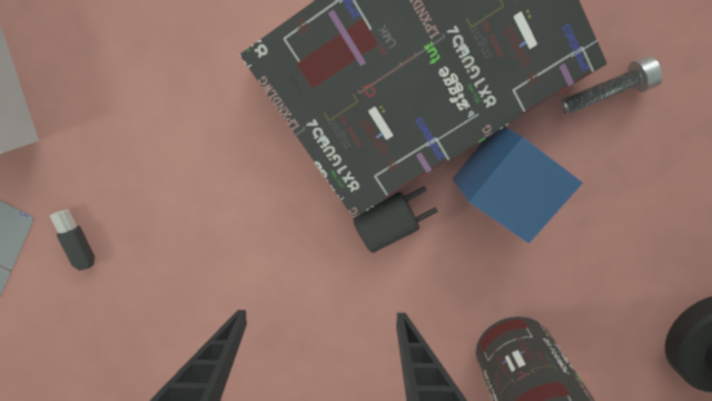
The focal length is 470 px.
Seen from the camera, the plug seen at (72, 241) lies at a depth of 35.8cm.
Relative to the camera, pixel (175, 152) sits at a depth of 34.8cm.
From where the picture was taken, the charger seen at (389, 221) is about 34.1cm away.
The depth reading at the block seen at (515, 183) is 30.3cm.
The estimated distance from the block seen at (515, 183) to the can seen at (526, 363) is 13.7cm.
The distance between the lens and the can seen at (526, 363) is 34.0cm.
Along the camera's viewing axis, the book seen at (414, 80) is 30.1cm out.
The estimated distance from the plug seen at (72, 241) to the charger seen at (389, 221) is 24.4cm.
